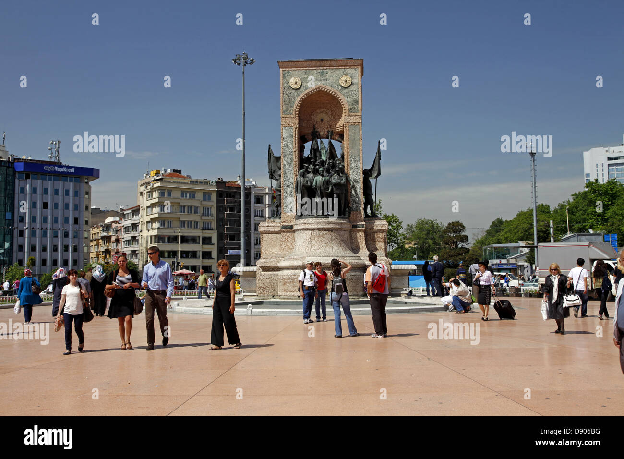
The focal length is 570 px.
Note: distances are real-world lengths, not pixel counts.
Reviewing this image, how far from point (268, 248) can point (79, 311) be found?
14.4 metres

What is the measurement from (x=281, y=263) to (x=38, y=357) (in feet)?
44.5

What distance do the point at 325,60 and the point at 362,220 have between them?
7334 mm

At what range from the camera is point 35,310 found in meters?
23.6

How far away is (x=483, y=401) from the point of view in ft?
19.3

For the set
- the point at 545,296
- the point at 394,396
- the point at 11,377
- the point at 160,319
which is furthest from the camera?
the point at 545,296

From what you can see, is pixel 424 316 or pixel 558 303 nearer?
pixel 558 303

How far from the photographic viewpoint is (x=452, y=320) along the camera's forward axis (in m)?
15.4

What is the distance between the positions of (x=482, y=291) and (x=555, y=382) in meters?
8.60

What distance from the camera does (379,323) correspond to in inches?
458

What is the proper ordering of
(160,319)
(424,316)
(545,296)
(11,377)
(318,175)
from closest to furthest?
(11,377)
(160,319)
(545,296)
(424,316)
(318,175)

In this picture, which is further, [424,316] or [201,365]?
[424,316]

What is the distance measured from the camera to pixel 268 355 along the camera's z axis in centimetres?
941

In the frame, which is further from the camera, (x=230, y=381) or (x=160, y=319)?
(x=160, y=319)

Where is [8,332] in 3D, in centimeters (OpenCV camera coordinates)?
(-744, 253, 1391)

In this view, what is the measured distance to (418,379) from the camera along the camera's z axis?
718 centimetres

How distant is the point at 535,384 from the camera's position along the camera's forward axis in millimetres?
6711

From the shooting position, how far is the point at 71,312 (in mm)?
10078

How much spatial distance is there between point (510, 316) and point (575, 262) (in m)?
21.2

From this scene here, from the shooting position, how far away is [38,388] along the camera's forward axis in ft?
22.5

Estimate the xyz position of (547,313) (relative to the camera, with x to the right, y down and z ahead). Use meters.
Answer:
(5.12, 1.82, 12.30)

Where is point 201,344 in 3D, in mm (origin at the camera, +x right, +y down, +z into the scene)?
(-2103, 2203, 10812)

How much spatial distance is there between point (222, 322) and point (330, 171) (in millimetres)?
14491
